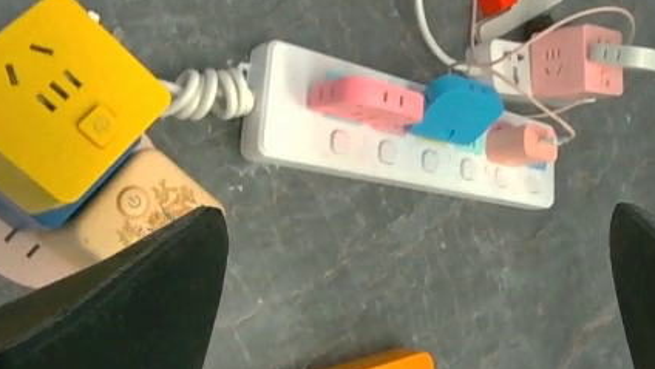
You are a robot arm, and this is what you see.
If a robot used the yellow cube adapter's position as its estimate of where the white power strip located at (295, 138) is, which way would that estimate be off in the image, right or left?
left
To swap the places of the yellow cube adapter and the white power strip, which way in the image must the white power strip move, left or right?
left
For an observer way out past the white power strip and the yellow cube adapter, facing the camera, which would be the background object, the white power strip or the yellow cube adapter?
the yellow cube adapter
